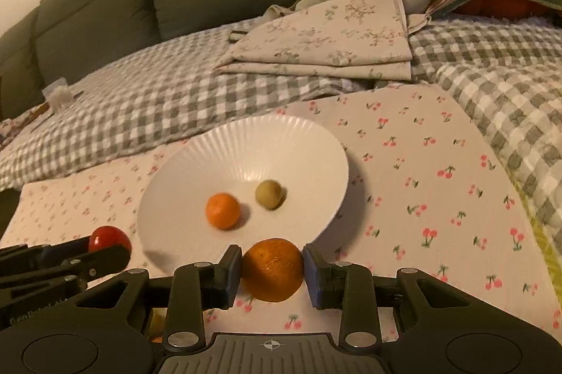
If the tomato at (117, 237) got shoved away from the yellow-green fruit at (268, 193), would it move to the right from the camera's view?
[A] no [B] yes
A
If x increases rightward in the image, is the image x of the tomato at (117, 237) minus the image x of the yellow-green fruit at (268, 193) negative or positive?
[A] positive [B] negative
B
